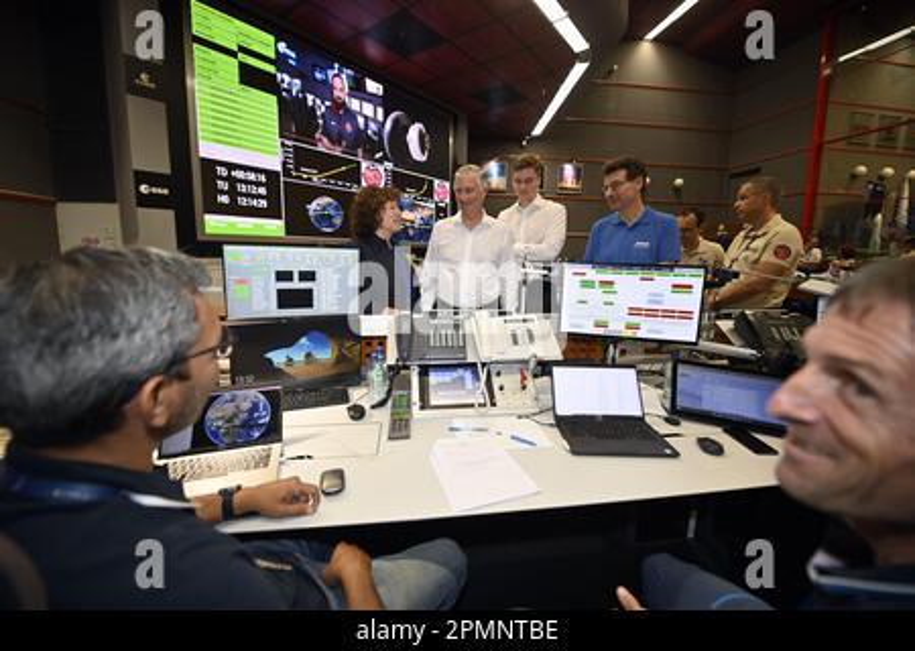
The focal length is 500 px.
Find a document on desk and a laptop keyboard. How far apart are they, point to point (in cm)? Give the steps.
Document on desk: pixel (478, 472), depth ≈ 116.0 cm
Laptop keyboard: pixel (218, 464), depth ≈ 116.6 cm
Offset across the image ≈ 61.0 cm
Depth offset = 116.6 - 116.0 = 0.6 cm
Total distance = √(offset across the image² + depth offset²) = √(61.0² + 0.6²) = 61.0 cm
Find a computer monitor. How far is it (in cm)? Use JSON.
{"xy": [633, 302], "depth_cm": 162.7}
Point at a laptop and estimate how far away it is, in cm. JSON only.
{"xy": [228, 442], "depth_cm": 122.0}
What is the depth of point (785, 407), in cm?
72.6
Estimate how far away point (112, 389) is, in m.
0.725
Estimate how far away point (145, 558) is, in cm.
67.2
